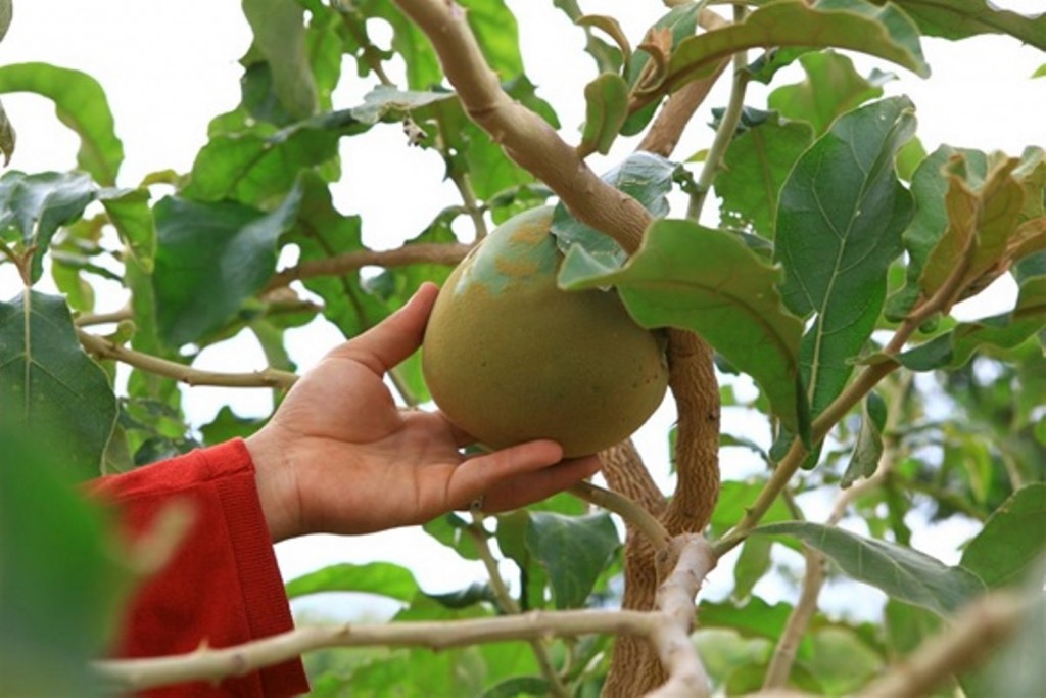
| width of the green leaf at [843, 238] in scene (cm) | 6.5 |
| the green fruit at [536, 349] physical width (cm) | 12.4 |
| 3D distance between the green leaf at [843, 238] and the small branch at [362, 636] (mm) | 454 |
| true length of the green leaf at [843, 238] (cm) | 16.2 |
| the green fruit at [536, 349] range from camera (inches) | 49.4 |
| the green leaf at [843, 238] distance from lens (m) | 1.292 |
